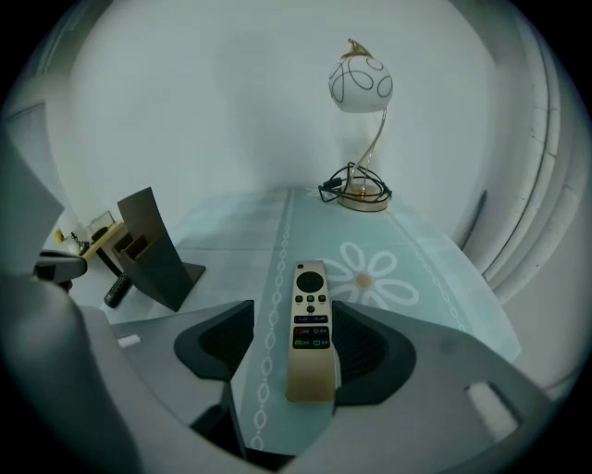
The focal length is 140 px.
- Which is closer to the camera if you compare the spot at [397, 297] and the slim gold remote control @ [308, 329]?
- the slim gold remote control @ [308, 329]
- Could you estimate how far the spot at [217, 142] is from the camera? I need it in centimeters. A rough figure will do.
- 44 cm
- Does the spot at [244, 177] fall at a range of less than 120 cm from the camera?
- yes
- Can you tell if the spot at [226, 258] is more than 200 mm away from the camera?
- yes
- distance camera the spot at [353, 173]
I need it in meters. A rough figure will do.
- 0.31 m
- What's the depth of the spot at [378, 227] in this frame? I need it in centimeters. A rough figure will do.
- 28 cm
